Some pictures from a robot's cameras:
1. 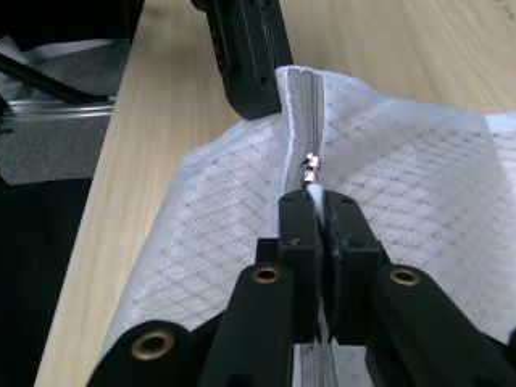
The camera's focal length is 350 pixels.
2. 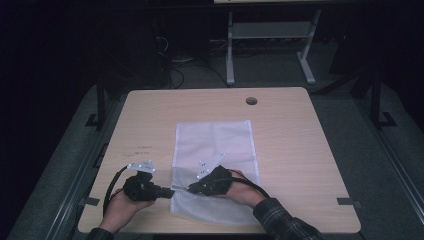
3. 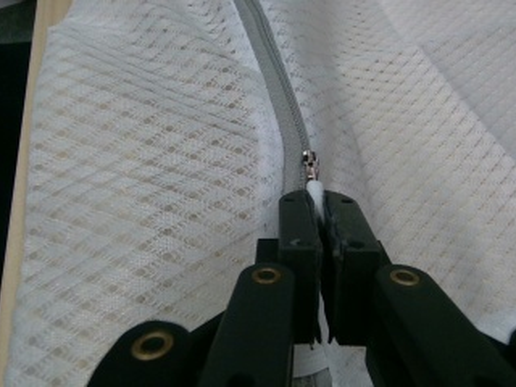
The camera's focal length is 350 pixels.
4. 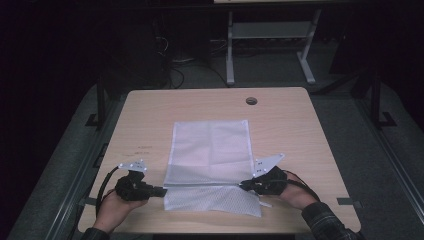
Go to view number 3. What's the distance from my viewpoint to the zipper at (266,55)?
About 6.1 inches.
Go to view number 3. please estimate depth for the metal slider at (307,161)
Its depth is about 4.7 inches.
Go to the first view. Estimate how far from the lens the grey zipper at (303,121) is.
That's 4.5 inches.
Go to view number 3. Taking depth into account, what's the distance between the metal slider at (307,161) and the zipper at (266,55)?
~2.5 inches
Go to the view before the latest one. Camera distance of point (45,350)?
5.2 inches or so.
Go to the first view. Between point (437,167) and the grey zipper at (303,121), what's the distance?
3.5 inches or so.
